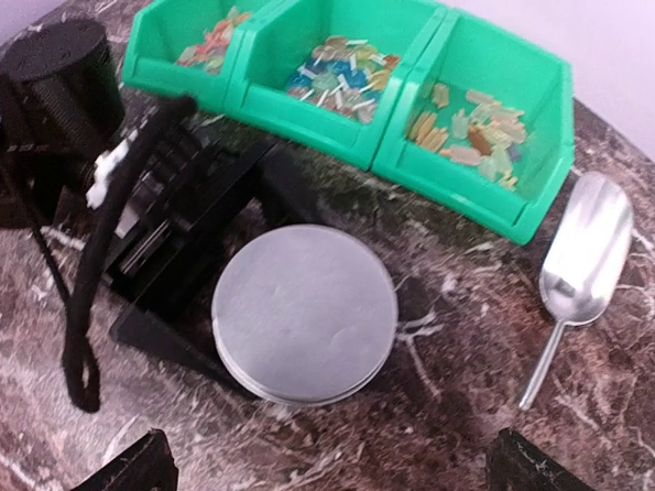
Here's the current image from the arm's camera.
> Which side should I shove the green bin at pixel (470, 54) from, right or left, so it slides out of the frame across the more distant side edge?
1) right 2) left
1
> Is the strip of image to the left of the green bin at pixel (470, 54) wider than the strip to its right?
1) yes 2) no
1
